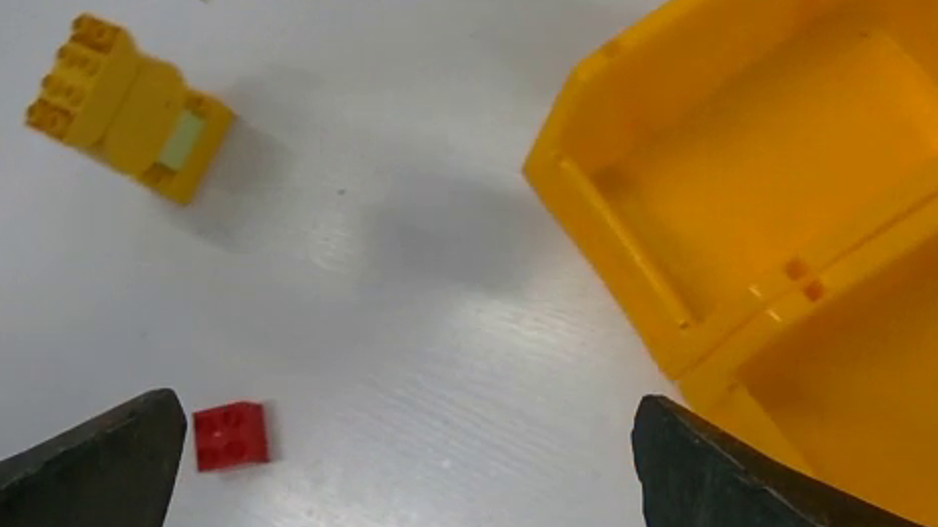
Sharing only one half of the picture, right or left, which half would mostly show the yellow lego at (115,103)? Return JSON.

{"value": "left"}

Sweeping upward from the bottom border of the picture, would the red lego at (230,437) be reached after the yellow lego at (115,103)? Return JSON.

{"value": "no"}

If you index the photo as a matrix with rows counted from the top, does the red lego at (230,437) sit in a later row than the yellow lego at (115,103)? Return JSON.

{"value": "yes"}

